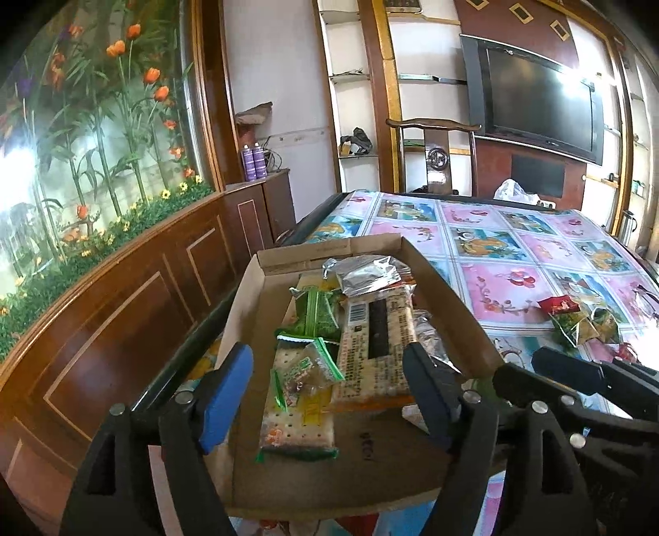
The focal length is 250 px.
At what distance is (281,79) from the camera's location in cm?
130.8

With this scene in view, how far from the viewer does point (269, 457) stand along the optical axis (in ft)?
0.453

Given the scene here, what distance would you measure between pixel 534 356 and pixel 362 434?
129 millimetres

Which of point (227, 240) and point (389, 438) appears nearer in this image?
point (389, 438)

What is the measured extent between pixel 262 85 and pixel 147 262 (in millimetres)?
1421

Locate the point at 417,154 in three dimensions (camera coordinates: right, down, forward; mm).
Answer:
(556, -765, 1373)

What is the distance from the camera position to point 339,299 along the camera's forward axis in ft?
0.707

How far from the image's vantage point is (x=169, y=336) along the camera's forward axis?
878 millimetres

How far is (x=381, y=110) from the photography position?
123.9cm

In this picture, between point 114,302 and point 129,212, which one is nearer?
point 114,302

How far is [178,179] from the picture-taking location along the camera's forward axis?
98.3 cm

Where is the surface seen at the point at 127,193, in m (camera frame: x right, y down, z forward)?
(-0.790, -0.332, 0.722)

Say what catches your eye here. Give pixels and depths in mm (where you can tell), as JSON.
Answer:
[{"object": "cardboard box", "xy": [246, 313], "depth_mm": 253}, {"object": "cracker pack", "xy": [295, 416], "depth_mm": 147}, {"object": "small clear green-edged packet", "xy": [306, 370]}, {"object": "long biscuit pack", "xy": [377, 345], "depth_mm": 166}]

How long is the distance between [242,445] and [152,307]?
89.4cm

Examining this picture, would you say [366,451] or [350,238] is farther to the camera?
[350,238]

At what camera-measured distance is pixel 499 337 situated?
204mm

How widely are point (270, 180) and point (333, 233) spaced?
115.2cm

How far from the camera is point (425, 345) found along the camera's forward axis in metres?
0.181
